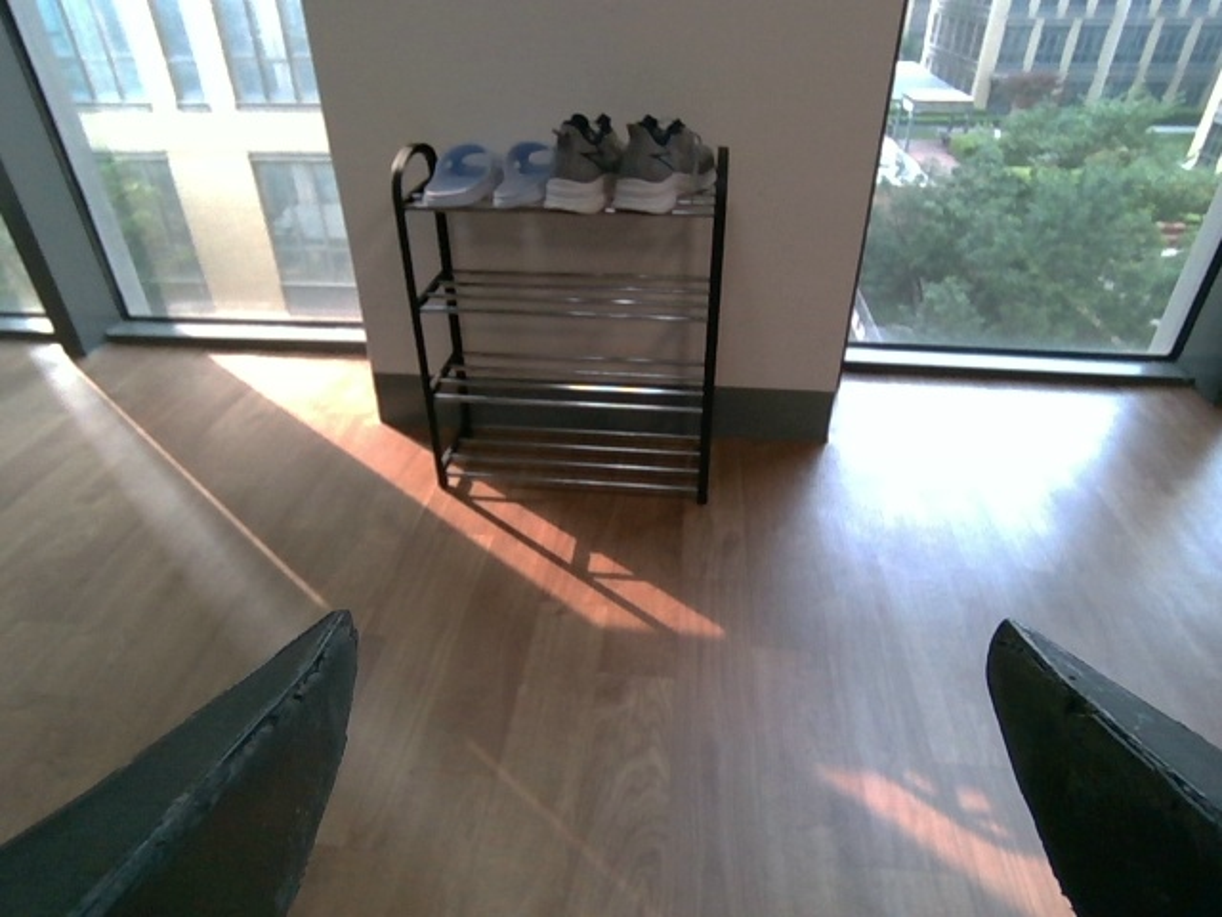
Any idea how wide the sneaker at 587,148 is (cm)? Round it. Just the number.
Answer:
9
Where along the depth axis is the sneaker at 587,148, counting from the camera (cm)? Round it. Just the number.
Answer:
111
